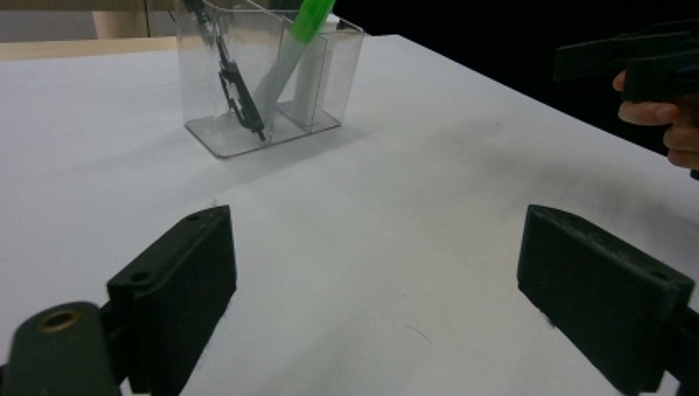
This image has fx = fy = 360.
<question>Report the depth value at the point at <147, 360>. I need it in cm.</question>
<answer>6.4 cm, roughly.</answer>
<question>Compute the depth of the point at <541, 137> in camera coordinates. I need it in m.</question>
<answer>The camera is 0.419 m from the point at <541, 137>.</answer>
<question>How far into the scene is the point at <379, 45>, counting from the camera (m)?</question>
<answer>The point at <379, 45> sits about 0.574 m away.</answer>
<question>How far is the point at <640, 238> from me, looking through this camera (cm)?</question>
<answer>Around 29.8 cm.</answer>
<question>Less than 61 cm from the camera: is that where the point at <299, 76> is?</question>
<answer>yes</answer>
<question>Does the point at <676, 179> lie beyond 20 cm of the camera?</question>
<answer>yes</answer>
